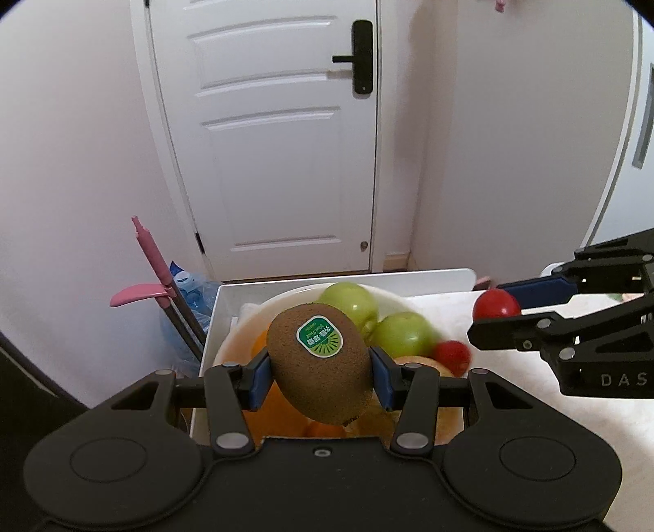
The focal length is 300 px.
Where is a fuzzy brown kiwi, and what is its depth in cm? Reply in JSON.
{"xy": [321, 362], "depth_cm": 12.2}
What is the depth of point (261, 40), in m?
0.731
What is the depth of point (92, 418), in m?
0.057
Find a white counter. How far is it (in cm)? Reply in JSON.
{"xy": [504, 382], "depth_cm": 8.2}
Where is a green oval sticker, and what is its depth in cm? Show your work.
Pixel: (319, 335)
Opposite edges: (305, 321), (335, 355)
Size in the image = sqrt((335 - 305)^2 + (355 - 321)^2) = 45 px
Physical size: about 2.0 cm
Depth = focal length * physical size / size in the image = 300 * 2.0 / 45 = 13.3 cm
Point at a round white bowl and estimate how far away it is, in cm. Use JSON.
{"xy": [261, 313], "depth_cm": 26.5}
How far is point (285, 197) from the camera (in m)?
1.163
